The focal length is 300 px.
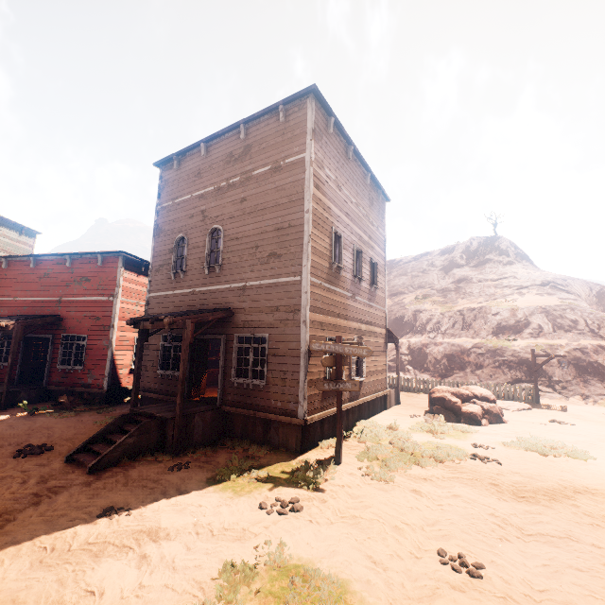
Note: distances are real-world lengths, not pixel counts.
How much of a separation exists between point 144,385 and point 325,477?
887cm

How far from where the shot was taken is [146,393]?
39.4ft

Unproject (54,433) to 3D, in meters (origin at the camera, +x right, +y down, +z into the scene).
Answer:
(-7.59, 4.00, 9.25)

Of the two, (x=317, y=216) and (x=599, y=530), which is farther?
(x=317, y=216)

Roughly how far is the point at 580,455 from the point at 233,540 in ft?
32.1

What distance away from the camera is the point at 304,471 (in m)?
6.94

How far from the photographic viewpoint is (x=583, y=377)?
60.5 ft

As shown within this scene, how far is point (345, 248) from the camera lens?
11484mm

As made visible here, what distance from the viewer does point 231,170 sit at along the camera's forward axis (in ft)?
37.3

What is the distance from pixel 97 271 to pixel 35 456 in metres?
8.66

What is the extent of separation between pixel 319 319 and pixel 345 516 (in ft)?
17.0

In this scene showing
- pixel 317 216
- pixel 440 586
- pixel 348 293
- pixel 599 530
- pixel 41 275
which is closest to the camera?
pixel 440 586

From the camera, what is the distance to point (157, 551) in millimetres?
4391

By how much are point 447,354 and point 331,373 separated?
18548 mm

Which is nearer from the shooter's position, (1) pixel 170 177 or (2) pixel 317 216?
(2) pixel 317 216

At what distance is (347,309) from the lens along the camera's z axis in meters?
11.3

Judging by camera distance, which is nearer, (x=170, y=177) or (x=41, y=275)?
(x=170, y=177)

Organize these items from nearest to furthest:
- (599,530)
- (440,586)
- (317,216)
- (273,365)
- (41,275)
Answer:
(440,586) → (599,530) → (273,365) → (317,216) → (41,275)

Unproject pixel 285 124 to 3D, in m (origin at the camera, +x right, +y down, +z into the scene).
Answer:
(-0.56, -6.02, 10.23)

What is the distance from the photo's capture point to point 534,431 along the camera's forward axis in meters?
11.5

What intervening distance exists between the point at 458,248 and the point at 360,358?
4570 cm

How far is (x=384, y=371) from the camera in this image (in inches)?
583

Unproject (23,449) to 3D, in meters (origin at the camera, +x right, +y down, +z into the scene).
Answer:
(-7.49, 3.94, 8.11)
